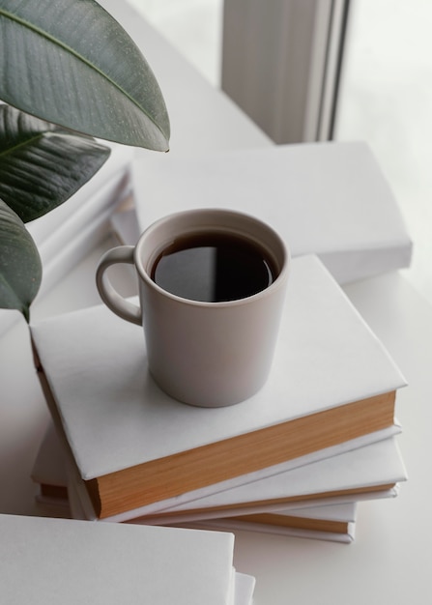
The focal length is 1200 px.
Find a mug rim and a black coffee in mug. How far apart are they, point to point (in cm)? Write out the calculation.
Mug rim: pixel (207, 302), depth: about 62.9 cm
Black coffee in mug: pixel (214, 268), depth: about 67.9 cm
Difference across the image: about 2.0 cm
Depth difference = 67.9 - 62.9 = 5.0 cm
Total distance = sqrt(difference across the image^2 + depth difference^2) = sqrt(2.0^2 + 5.0^2) = 5.4 cm
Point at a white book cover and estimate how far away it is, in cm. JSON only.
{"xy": [164, 423], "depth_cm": 67.7}
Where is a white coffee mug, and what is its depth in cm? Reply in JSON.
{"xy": [203, 327], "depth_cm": 63.8}
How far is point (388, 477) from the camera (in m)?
0.700
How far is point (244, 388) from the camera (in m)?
0.682
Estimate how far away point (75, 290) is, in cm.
86.7
